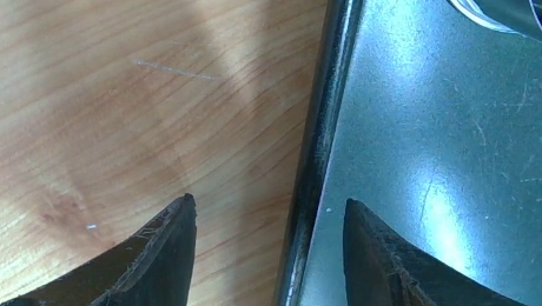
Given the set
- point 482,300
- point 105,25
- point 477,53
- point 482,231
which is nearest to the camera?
point 482,300

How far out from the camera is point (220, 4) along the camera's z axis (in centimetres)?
12.7

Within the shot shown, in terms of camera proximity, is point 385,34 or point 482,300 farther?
point 385,34

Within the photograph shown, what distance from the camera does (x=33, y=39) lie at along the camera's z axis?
0.399 ft

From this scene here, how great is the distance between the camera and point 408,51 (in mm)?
144

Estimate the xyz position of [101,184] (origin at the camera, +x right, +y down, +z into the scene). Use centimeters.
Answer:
(-4.8, 0.9, 14.4)

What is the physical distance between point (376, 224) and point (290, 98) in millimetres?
44

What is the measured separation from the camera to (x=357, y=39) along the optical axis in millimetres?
138

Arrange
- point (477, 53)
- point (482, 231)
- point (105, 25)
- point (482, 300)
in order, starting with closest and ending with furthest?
point (482, 300) < point (105, 25) < point (477, 53) < point (482, 231)

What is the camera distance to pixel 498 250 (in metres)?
0.191

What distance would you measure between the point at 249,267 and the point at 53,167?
0.229 feet

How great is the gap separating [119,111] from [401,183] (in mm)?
91

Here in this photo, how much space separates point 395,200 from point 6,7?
12.5 centimetres

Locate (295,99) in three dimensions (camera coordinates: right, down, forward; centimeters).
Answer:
(0.7, -1.5, 14.4)

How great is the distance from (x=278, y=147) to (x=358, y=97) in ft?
0.090

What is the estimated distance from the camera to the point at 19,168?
0.448ft

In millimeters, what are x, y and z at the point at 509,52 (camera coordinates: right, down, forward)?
(71, -30, 151)

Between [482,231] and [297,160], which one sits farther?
[482,231]

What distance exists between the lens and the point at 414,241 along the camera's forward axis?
17.9 cm

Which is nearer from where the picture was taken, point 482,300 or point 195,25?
point 482,300

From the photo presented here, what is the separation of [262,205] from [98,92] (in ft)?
0.195

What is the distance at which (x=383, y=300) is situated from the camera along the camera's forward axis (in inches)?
3.67

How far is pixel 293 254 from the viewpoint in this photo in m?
0.161
